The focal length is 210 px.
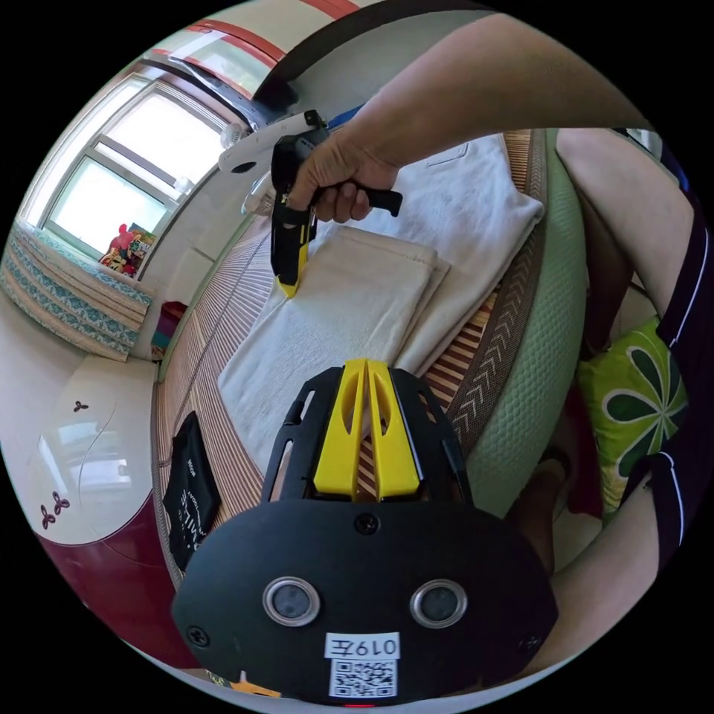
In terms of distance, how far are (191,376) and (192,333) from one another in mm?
471

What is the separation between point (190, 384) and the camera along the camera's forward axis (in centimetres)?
79.9

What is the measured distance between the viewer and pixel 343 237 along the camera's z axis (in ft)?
1.107

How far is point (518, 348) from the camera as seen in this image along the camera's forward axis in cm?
21.5

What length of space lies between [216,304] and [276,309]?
86.4cm

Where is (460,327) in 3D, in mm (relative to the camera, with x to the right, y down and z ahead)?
(122, -41, 240)

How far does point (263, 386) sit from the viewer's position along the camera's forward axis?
1.052 feet

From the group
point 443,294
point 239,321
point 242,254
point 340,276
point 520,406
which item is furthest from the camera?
point 242,254

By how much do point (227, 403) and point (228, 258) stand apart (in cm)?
142.9

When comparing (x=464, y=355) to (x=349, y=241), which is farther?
(x=349, y=241)

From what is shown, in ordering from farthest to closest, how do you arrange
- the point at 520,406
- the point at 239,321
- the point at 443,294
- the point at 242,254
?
the point at 242,254 → the point at 239,321 → the point at 443,294 → the point at 520,406

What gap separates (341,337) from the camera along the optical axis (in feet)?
0.928

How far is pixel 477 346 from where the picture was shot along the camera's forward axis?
236 millimetres

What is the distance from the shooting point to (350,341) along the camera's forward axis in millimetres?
274

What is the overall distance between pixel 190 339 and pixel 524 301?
62.48 inches

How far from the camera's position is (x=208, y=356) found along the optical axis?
2.398ft

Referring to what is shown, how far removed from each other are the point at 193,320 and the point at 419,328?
165.0 cm

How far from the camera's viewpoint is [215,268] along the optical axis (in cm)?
149.6

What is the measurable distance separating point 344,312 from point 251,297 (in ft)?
1.570

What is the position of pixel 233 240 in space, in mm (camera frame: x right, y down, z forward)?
(-1198, -1121, 1539)

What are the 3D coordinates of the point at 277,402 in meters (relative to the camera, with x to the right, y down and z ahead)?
(-0.126, 0.063, 0.295)

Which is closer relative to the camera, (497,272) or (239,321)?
(497,272)

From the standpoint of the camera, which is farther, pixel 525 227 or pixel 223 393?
pixel 223 393
